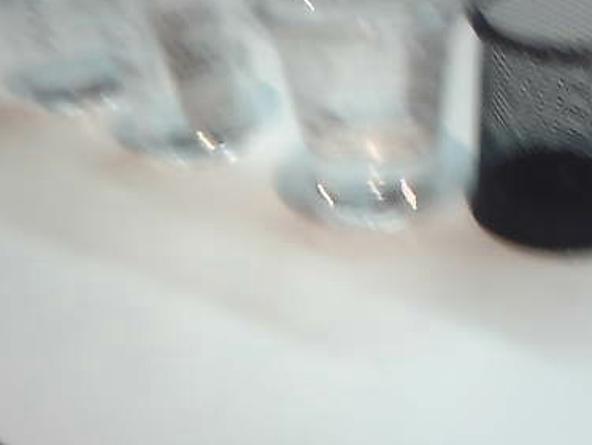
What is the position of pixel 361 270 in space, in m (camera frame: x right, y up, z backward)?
(0.028, -0.021, -0.308)

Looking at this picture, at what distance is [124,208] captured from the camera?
1.221 ft

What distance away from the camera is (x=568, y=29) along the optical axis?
0.993 ft

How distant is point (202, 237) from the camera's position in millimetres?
343

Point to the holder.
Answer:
(586, 104)

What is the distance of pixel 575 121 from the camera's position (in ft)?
0.88

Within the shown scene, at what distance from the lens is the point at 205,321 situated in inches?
11.67

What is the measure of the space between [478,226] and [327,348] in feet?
0.32

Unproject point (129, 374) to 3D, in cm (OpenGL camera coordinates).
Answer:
(-6.3, -5.7, -27.9)

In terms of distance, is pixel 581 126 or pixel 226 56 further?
pixel 226 56

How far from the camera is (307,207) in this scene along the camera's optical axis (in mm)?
352

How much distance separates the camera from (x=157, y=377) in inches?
10.86

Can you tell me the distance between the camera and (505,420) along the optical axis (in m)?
0.24

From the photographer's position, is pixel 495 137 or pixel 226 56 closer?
pixel 495 137

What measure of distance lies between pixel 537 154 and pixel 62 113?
311 millimetres

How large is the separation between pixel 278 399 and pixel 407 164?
4.59 inches

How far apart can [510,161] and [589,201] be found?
3.6 cm

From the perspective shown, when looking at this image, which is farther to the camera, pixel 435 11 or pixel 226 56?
pixel 226 56
